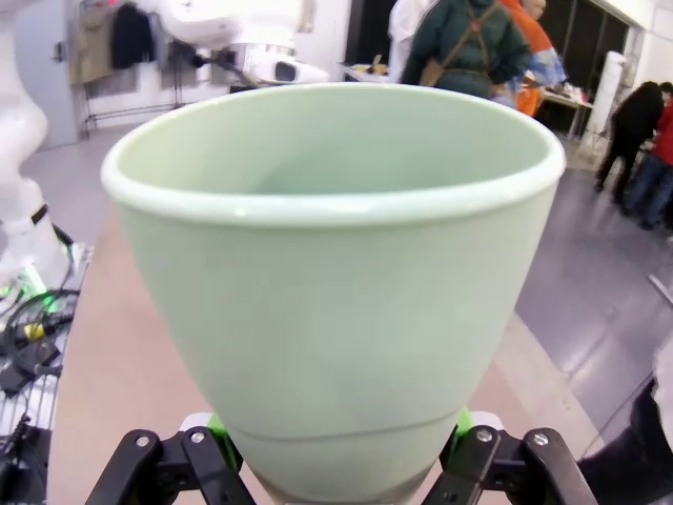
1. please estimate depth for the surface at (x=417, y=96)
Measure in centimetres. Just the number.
10.1
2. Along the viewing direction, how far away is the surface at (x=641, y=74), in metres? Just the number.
3.980
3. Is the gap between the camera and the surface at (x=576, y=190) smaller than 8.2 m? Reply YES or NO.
YES
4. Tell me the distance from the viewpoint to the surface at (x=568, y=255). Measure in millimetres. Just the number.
2367
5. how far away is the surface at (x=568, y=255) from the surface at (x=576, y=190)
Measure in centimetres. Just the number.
146.8
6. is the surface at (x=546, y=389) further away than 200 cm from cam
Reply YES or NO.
NO
